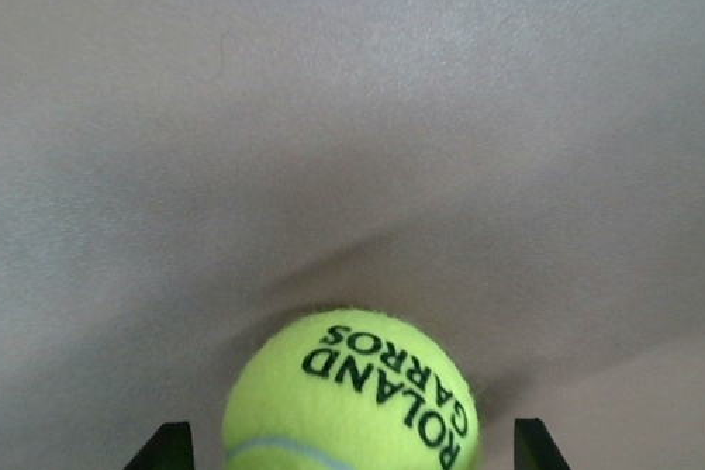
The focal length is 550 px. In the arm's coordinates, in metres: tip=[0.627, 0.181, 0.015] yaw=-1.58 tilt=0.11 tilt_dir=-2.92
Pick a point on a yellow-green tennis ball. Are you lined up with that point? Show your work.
Yellow-green tennis ball: at (353, 456)
Spot straight below the gripper: (354, 431)
Gap right in the picture ≈ 0.002 m
Gap up in the picture ≈ 0.019 m (as if seen from straight overhead; perspective puts the point's pixel below the landing spot)
Picture right, in the arm's axes = (cos(yaw), sin(yaw)) = (cos(-1.58), sin(-1.58)) = (-0.009, -1.000)
Picture up, in the arm's axes = (-sin(yaw), cos(yaw)) = (1.000, -0.009)
Move = gap right * picture right + gap up * picture up = 0.002 * (-0.009, -1.000) + 0.019 * (1.000, -0.009) = (0.019, -0.002) m
New position = tip + move = (0.627, 0.181) + (0.019, -0.002) = (0.646, 0.179) m
Length of the move = sqrt(0.019^2 + (-0.002)^2) = 0.019 m
Lined up (within 0.02 m)? 0.019 < 0.02, so yes
